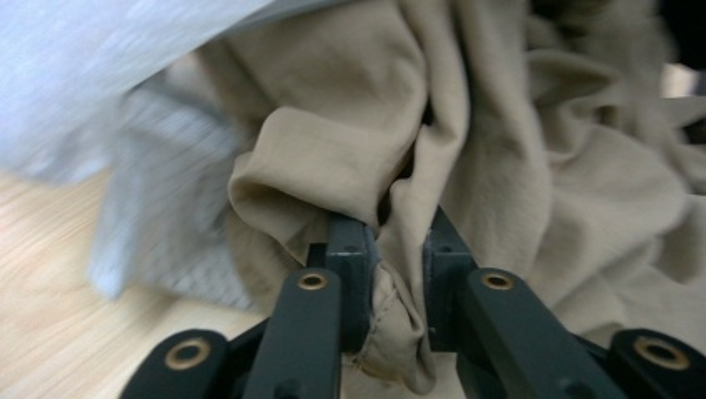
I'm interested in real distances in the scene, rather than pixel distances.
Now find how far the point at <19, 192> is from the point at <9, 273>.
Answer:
Approximately 4.0 cm.
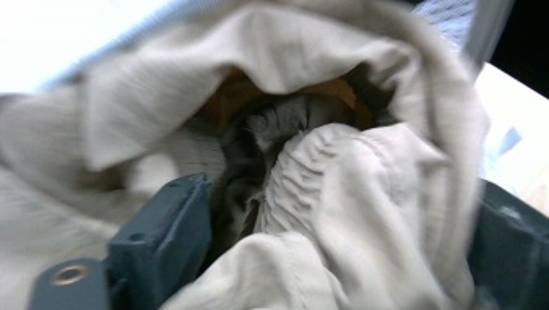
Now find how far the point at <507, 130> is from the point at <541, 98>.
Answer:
Approximately 7.6 cm.
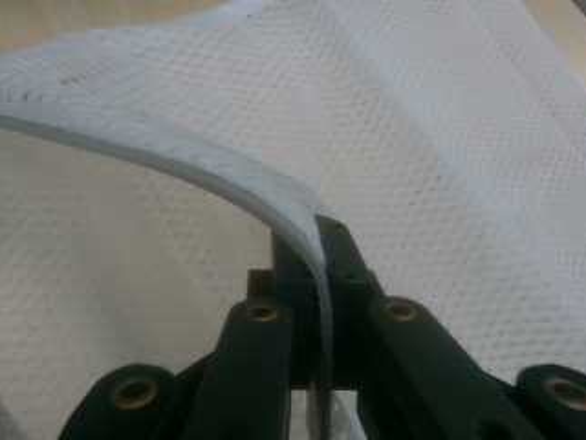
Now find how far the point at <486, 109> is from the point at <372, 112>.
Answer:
Approximately 8.9 cm.
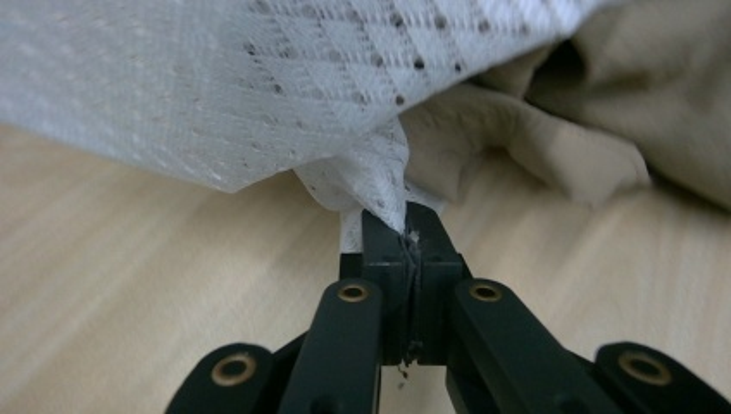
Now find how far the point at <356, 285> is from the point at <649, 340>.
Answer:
Approximately 10.7 cm.
